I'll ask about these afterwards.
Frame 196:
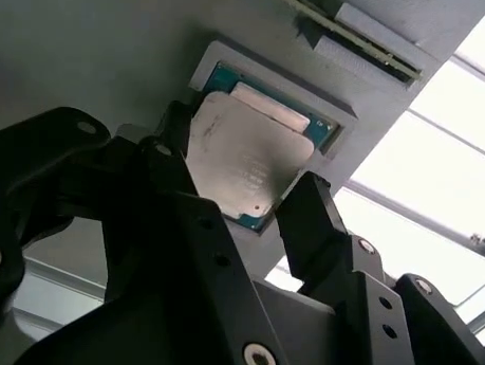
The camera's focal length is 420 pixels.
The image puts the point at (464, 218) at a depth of 19 cm.
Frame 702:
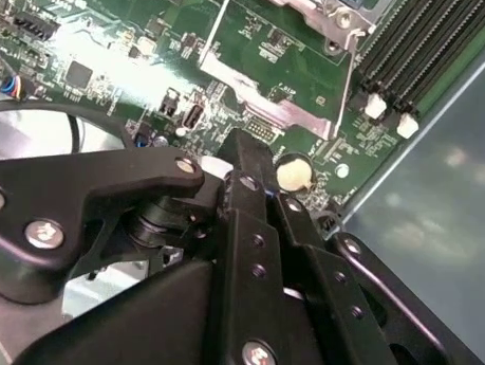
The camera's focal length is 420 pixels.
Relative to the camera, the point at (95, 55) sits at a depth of 20 cm.
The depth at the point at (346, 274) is 10 cm.
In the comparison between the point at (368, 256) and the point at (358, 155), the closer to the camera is the point at (368, 256).
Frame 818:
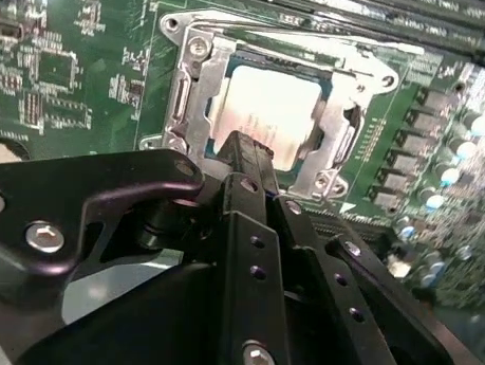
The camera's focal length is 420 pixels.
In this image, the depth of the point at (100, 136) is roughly 19 cm.
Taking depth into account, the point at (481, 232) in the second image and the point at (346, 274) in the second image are 10 cm apart.
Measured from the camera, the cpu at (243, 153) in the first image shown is 15 cm away.
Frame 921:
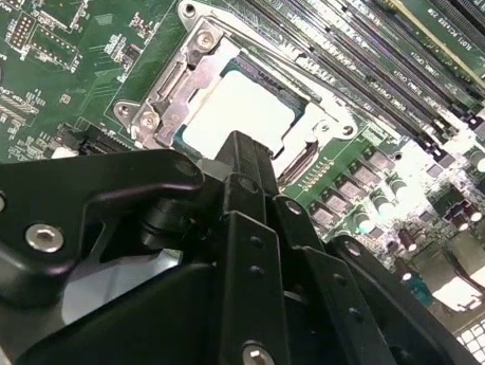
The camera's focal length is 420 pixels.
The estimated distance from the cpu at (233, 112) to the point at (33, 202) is 13 cm.
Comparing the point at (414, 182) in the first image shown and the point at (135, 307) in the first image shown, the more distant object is the point at (414, 182) in the first image shown.
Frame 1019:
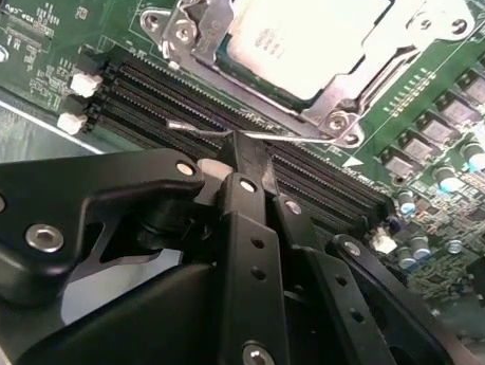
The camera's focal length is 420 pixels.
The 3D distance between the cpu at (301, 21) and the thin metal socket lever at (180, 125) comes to 7 cm.
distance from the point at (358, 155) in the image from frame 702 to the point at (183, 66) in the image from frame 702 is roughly 11 cm
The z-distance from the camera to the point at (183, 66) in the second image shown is 21 cm.
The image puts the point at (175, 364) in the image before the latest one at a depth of 7 cm.
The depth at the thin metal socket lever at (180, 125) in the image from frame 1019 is 18 cm.
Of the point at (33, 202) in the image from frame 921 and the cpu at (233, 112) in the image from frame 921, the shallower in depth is the point at (33, 202) in the image from frame 921.
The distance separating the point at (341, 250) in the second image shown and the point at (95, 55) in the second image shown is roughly 15 cm.
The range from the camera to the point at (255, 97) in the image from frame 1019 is 17 cm.
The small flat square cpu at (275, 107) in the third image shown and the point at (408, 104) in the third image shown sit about 6 cm from each other.
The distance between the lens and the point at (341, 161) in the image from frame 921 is 22 cm.
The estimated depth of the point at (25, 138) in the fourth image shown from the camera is 21 cm.
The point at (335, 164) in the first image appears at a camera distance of 17 cm.
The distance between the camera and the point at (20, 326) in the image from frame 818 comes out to 7 cm.
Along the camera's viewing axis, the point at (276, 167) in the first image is 15 cm out.
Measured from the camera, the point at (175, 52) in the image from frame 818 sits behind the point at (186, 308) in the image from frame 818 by 10 cm.
